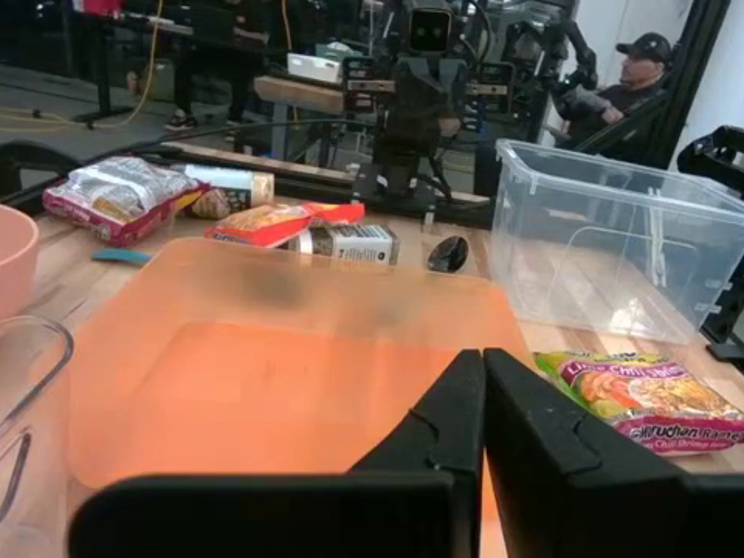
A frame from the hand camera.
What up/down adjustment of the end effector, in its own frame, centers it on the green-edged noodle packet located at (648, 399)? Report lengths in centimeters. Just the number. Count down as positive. 13.8
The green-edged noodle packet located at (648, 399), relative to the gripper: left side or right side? right
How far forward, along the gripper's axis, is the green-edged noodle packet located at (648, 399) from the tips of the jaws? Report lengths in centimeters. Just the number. 20.2
